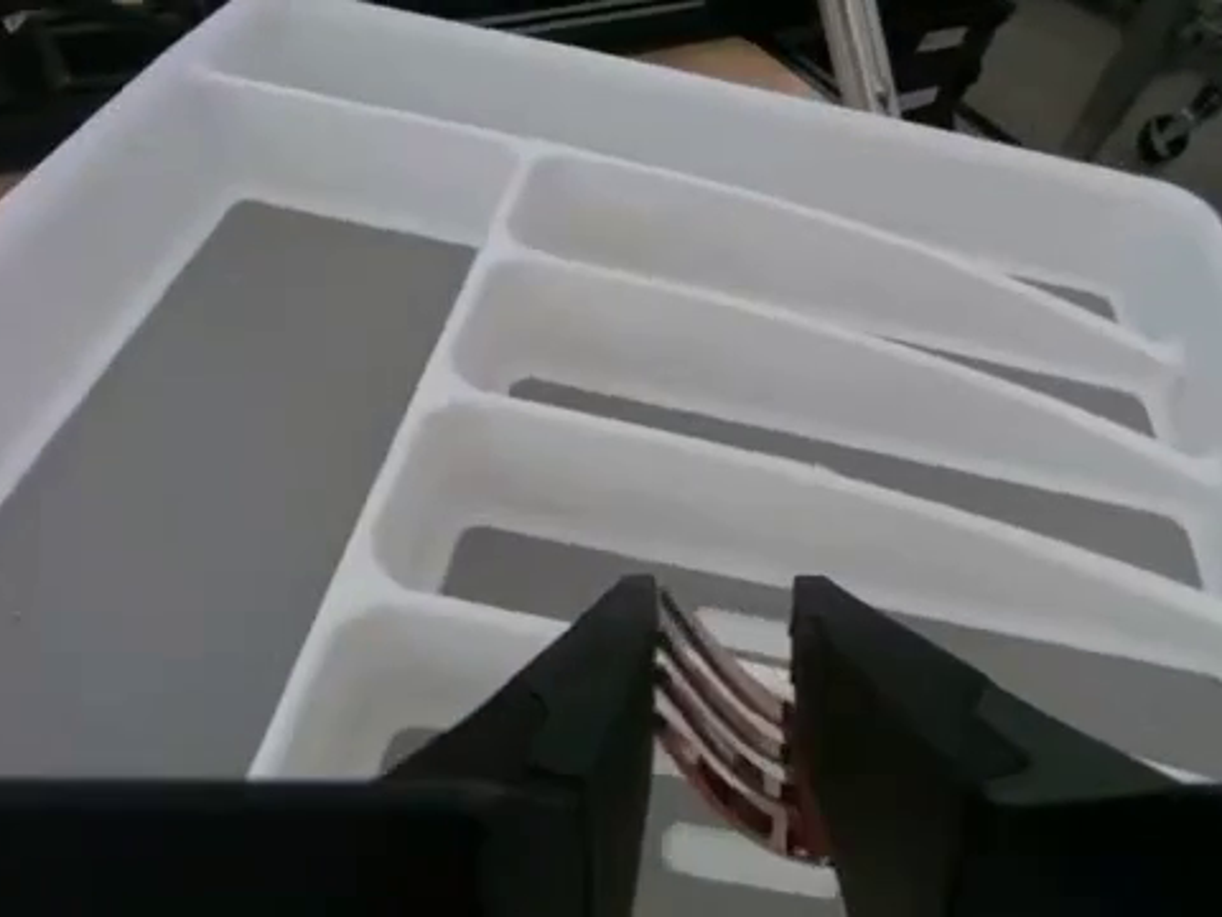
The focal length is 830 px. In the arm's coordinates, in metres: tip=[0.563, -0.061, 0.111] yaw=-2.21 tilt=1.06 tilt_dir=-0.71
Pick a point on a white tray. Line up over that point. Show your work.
White tray: pixel (141, 612)
Where the gripper would land: (652, 844)
Gap right in the image ≈ -0.127 m
Gap up in the image ≈ 0.047 m
Image right, in the arm's axes = (cos(yaw), sin(yaw)) = (cos(-2.21), sin(-2.21)) = (-0.597, -0.803)
Image up, in the arm's axes = (-sin(yaw), cos(yaw)) = (0.803, -0.597)
Move = gap right × image right + gap up × image up = -0.127 × (-0.597, -0.803) + 0.047 × (0.803, -0.597) = (0.114, 0.074) m
Target = tip + move = (0.563, -0.061) + (0.114, 0.074) = (0.677, 0.013) m
Distance to move = √(0.114² + 0.074²) = 0.136 m
Lined up before moving (within 0.02 m)? 0.136 ≥ 0.02, so no
